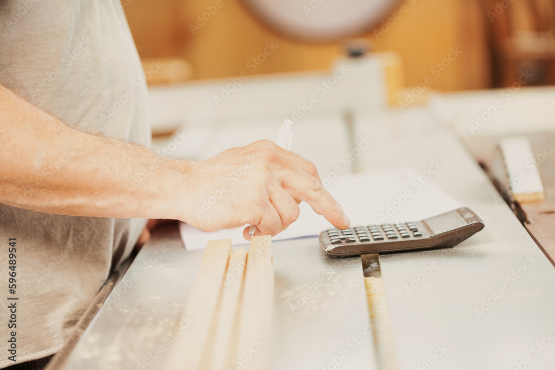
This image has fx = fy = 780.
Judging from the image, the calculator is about 13 cm long.
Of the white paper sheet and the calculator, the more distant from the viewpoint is the white paper sheet.
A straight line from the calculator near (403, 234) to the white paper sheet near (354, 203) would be 13 cm long.
